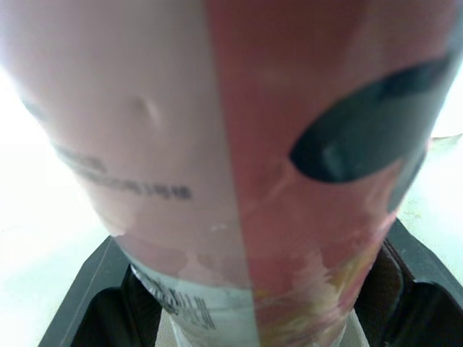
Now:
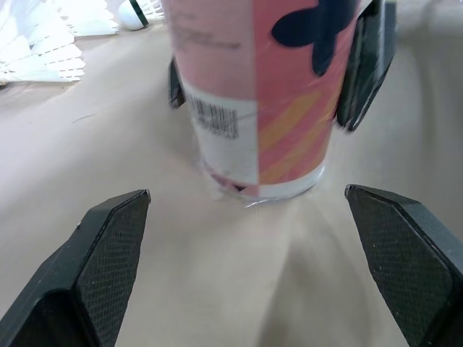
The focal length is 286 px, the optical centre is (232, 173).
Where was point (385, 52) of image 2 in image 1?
moved
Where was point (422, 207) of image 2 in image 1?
on the gripper
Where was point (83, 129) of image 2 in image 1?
out of view
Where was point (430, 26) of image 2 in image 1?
out of view
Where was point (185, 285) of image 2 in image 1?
out of view
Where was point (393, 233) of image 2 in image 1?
on the gripper
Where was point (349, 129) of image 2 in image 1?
moved
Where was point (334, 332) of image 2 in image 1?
out of view
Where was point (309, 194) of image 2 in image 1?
out of view
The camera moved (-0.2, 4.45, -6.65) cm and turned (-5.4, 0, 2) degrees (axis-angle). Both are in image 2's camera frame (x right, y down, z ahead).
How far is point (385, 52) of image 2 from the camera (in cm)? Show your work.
Match in image 1: it moved, so can't triangulate
Depth: about 10.8 cm
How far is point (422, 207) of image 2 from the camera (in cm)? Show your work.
Match in image 1: it moves with the camera, so can't triangulate
Depth: about 7.2 cm
